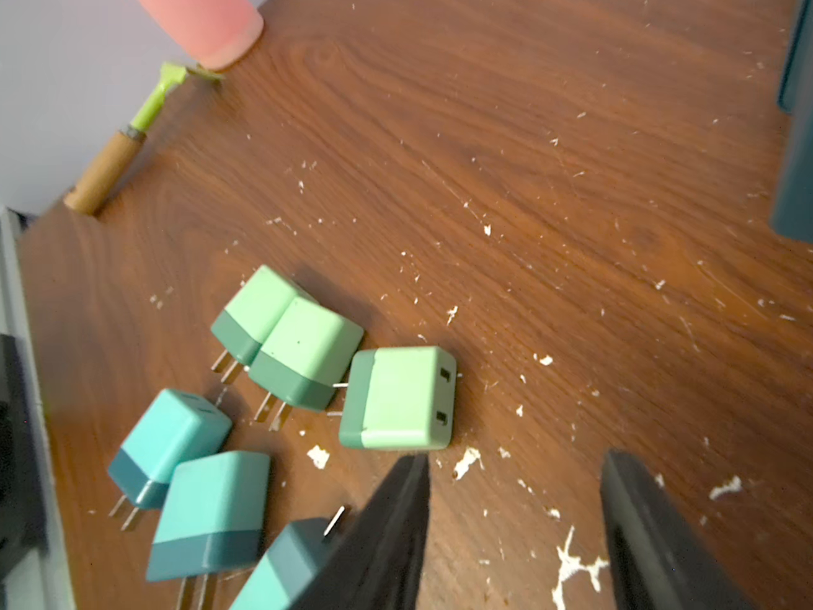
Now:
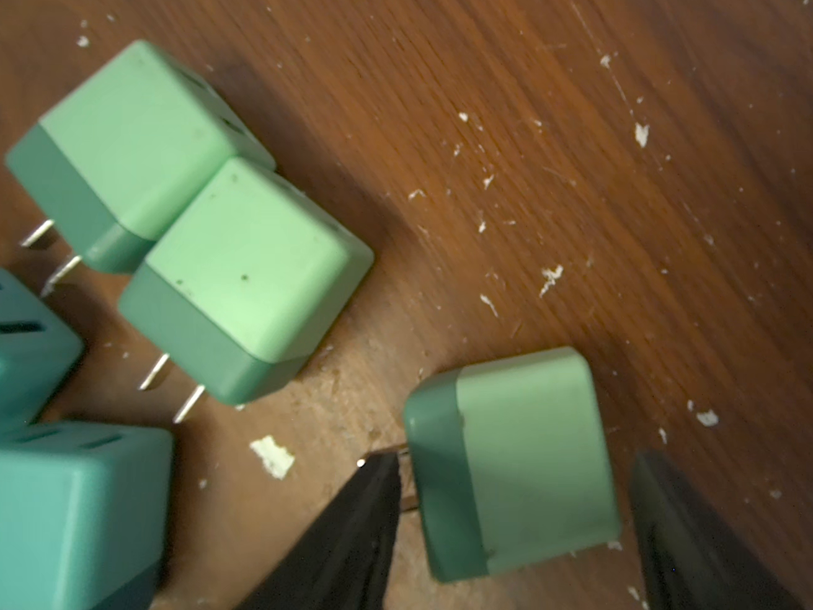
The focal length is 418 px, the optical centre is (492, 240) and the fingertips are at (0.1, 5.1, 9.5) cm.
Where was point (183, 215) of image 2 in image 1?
[275, 326]
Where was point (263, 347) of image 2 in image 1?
[306, 371]
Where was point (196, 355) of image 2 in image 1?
[280, 386]
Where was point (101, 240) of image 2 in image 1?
[244, 348]
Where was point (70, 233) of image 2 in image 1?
[233, 350]
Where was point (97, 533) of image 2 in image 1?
[232, 488]
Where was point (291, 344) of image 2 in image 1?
[320, 369]
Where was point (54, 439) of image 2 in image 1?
[219, 453]
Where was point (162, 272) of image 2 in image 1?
[266, 351]
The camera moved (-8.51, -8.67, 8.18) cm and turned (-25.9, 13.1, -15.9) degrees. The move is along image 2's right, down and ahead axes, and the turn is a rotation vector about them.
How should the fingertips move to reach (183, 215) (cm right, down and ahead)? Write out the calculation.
Match in image 1: (275, 326)
Lens distortion: small, but non-square pixels can throw off triangulation
Estimated depth: about 10.4 cm
Right of the camera = (x - centre x) * depth / focal length = (183 - 492) * 10.4 / 418 = -7.7 cm
Down from the camera = (y - centre y) * depth / focal length = (215 - 240) * 10.4 / 418 = -0.6 cm
Offset = (right, down, depth) - fingertips = (-7.7, -0.6, 10.4) - (0.1, 5.1, 9.5) = (-7.8, -5.7, 0.9) cm
Is that point where the fingertips would close? no
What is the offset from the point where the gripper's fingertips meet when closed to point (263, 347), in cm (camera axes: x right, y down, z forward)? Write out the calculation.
Match in image 1: (306, 371)
Lens distortion: small
Without the rotation = (306, 371) rotated by (25.9, -13.1, 15.9) degrees = (172, 105)
Disparity in y = 105 - 347 = -242 px
Pixels from centre = 105 - 240 = -135 px
Depth = (focal length * move down - pixels from centre * move ahead) / disparity = (418 * (-8.67) - (-135) * 8.18) / (-242) = (-3624.06 - (-1104.3)) / (-242) = -2519.76 / (-242) = 10.4 cm
Right of the camera: about -5.7 cm
Down from the camera: about 2.5 cm
Offset = (right, down, depth) - fingertips = (-5.7, 2.5, 10.4) - (0.1, 5.1, 9.5) = (-5.8, -2.6, 0.9) cm
Is that point where the fingertips would close? no
